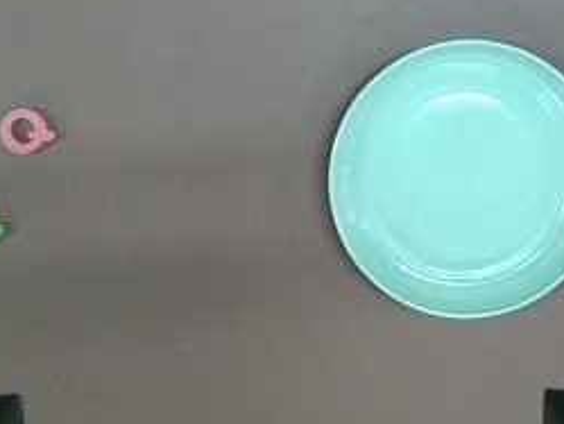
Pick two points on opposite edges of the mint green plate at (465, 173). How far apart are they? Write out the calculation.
True span ~ 19.5 cm
Edges: (467, 41), (467, 316)
Apparent span = 316 - 41 = 275 px
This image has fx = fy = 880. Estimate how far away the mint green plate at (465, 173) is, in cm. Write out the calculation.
Depth = focal length * true span / apparent span = 880 * 19.5 / 275 = 62.4 cm
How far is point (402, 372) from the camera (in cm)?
64.6
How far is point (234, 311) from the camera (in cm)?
64.0
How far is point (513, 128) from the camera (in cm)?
63.3
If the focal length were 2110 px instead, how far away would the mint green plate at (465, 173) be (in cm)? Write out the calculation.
Depth = focal length * true span / apparent span = 2110 * 19.5 / 275 = 149.6 cm
